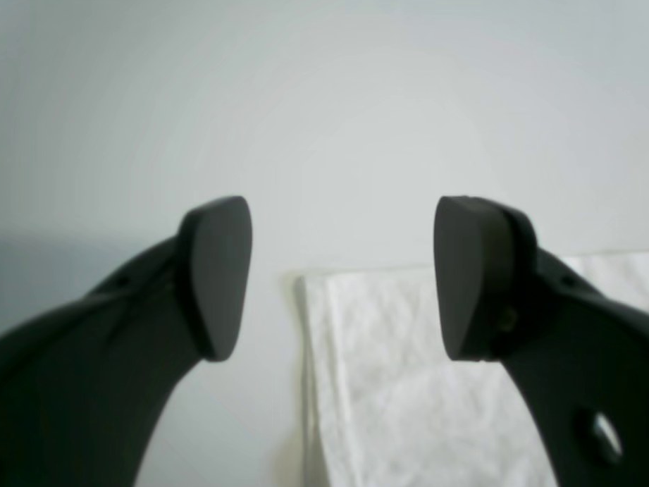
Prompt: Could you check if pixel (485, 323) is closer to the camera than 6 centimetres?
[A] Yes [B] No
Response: B

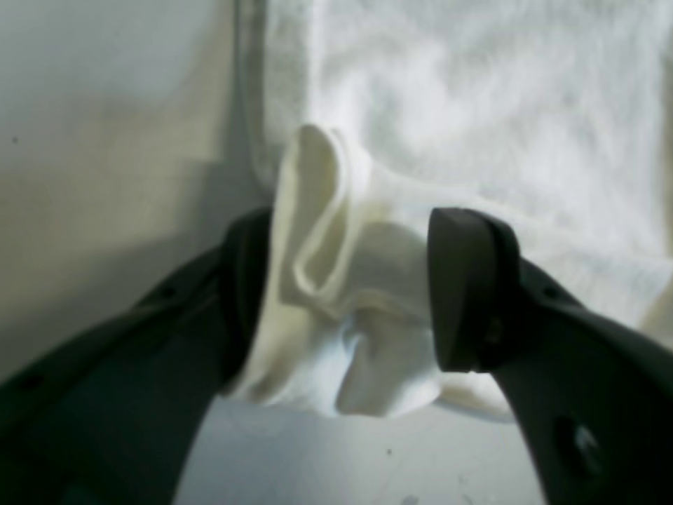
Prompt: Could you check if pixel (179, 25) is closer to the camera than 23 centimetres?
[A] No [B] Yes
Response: B

